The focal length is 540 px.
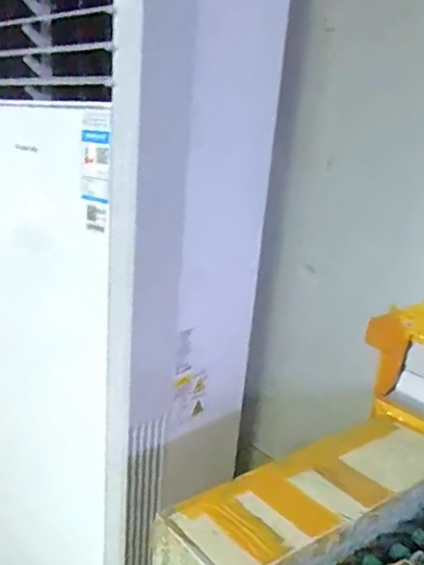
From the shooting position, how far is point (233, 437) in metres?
1.229

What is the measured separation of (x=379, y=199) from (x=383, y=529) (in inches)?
24.43

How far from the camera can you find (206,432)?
1.155 metres

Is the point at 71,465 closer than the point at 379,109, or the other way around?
the point at 379,109

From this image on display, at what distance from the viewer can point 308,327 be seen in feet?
4.162

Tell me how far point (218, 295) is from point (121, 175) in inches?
12.99

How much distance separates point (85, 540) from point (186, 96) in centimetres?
121.8

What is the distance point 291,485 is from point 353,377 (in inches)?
19.48

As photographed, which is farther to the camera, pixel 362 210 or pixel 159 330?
pixel 362 210

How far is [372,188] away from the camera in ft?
3.740

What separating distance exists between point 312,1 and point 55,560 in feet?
4.818

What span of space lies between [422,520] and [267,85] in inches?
29.47

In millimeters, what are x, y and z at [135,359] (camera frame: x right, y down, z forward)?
(-137, 137, 939)

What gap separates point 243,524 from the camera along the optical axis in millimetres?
694

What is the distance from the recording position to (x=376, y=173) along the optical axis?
1131mm

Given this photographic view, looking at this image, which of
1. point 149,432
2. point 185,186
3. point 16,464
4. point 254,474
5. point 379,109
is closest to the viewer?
point 254,474

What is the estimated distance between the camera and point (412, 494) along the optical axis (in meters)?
0.878

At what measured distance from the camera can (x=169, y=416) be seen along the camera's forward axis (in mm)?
1024

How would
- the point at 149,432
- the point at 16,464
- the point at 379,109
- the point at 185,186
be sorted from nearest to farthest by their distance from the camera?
the point at 185,186 → the point at 149,432 → the point at 379,109 → the point at 16,464

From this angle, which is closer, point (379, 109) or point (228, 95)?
point (228, 95)

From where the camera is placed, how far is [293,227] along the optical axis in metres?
1.212

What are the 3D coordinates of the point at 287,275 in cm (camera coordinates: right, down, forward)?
(16.2, -1.1, 125.8)

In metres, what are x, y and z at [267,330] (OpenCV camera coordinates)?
(0.125, 0.119, 1.310)
